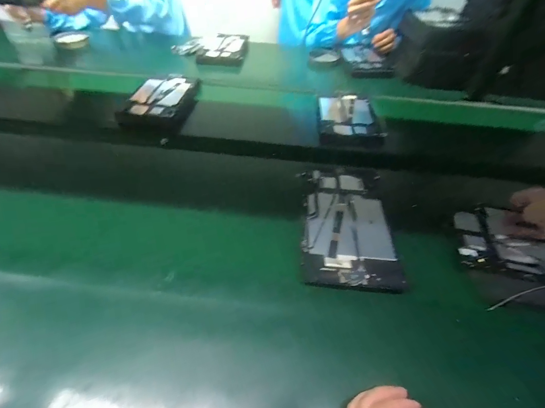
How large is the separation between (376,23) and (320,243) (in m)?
1.09

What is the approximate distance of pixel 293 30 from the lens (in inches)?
53.47

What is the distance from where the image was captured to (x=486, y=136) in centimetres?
72.7

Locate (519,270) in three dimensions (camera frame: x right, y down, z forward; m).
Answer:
(0.364, 0.098, 0.394)

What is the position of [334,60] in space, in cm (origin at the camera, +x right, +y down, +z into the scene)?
(21.5, -49.8, 92.5)

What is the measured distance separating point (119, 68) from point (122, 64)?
0.03 m

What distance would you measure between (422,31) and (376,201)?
0.69 metres

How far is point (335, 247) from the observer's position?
16.50 inches

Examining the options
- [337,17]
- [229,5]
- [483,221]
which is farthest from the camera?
[229,5]

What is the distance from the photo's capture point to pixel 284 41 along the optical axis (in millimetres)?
1434

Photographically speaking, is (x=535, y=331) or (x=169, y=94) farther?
(x=169, y=94)

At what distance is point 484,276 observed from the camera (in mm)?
393

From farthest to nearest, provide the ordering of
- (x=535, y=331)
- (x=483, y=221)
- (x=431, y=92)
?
(x=431, y=92), (x=483, y=221), (x=535, y=331)

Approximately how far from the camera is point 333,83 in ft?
3.39

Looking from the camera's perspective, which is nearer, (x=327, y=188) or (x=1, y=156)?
(x=327, y=188)

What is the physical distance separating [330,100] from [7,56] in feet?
4.29

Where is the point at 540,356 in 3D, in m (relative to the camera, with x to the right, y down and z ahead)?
(0.334, 0.190, 0.332)

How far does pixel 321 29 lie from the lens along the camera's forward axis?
1.04 metres

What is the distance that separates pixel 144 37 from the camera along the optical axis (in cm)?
118.8

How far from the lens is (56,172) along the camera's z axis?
98.8 centimetres

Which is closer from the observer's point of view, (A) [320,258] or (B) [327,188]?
(A) [320,258]

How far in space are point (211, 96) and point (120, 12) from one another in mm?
404

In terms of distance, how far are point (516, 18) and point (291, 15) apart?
939 mm
